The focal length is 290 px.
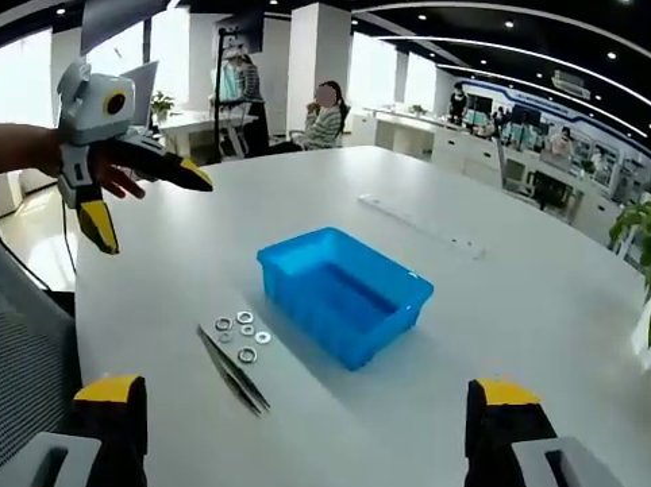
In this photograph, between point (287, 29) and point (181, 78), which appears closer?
point (181, 78)

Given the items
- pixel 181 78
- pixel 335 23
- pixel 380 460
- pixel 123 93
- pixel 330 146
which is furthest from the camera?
pixel 335 23

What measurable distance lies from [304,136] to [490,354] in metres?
2.257

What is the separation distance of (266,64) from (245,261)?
4.547 metres

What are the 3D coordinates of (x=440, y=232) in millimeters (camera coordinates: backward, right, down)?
(-529, 227, -22)

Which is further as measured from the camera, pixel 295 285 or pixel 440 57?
pixel 440 57

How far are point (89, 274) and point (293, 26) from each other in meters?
4.880

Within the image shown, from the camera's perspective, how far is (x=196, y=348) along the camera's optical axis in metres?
0.248

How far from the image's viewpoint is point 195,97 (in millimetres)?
3424

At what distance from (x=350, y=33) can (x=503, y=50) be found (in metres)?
2.988

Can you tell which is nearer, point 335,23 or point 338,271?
point 338,271

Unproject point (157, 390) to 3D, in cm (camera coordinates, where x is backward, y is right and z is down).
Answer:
(-19.7, -14.9, 13.1)

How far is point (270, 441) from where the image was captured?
17.8 centimetres

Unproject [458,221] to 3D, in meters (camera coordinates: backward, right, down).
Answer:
(-0.588, 0.297, -0.050)

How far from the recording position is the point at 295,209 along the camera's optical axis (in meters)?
0.559

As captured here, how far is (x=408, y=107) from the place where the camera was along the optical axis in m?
4.872

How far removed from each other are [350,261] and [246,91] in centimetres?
212.0

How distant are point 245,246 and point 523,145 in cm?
526.3

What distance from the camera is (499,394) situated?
0.257ft

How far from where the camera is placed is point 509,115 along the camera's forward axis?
3.839 metres

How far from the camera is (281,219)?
516 millimetres

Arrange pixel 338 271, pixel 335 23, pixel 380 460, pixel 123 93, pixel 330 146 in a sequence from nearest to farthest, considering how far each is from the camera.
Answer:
pixel 380 460 < pixel 123 93 < pixel 338 271 < pixel 330 146 < pixel 335 23

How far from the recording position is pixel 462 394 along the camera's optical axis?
22.5 centimetres
